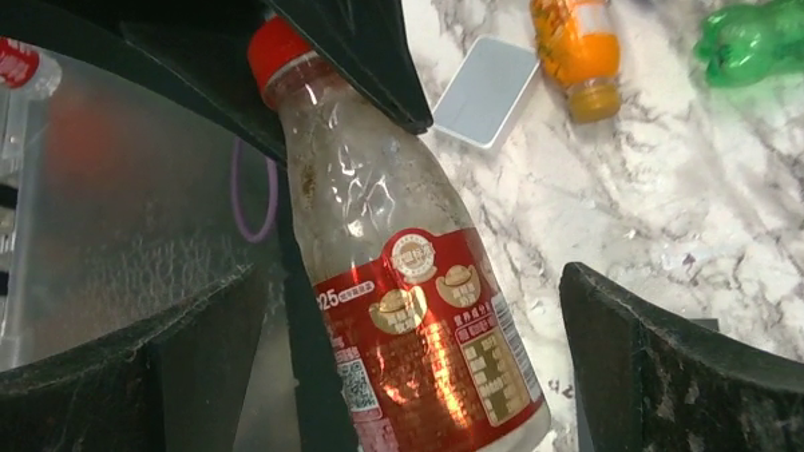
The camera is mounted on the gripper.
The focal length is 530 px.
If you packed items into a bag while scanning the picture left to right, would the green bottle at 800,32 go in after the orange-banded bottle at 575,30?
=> yes
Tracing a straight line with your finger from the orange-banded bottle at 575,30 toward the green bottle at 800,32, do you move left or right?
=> right
